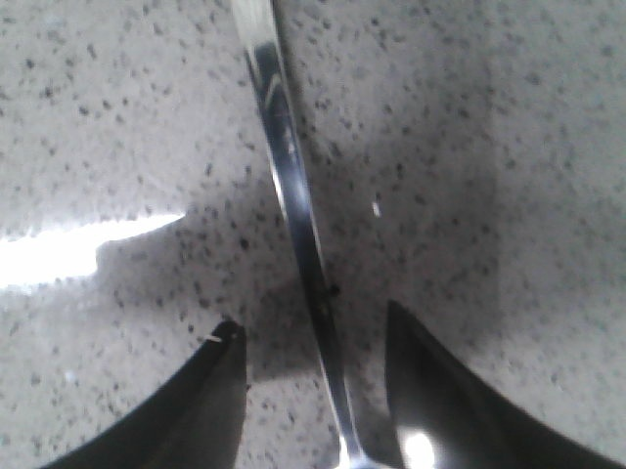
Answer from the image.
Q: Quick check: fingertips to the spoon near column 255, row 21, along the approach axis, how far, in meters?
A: Around 0.021 meters.
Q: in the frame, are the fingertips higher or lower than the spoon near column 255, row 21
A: Lower.
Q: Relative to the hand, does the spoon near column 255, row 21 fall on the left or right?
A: Left.
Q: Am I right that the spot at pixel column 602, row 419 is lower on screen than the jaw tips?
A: Yes.
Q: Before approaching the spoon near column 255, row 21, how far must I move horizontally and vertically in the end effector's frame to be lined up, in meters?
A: Left 0.015 meters, up 0.075 meters.
